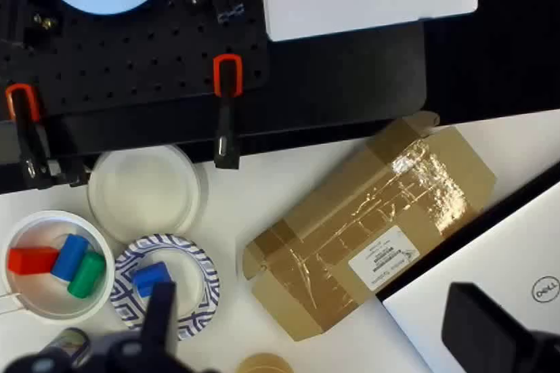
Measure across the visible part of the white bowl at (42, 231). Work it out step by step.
Actual size ≈ 15.6 cm
Edge pixels: (9, 237), (108, 296)
Apparent size = √((108 − 9)² + (296 − 237)²) = 115 px
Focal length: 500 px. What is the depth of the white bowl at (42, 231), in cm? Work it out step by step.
Distance = focal length × actual size / apparent size = 500 × 15.6 / 115 = 67.8 cm
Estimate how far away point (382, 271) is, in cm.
63.4
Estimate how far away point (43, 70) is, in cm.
52.2
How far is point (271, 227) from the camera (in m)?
0.672
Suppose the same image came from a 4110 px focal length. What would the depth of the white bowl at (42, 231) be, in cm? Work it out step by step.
Distance = focal length × actual size / apparent size = 4110 × 15.6 / 115 = 557.5 cm
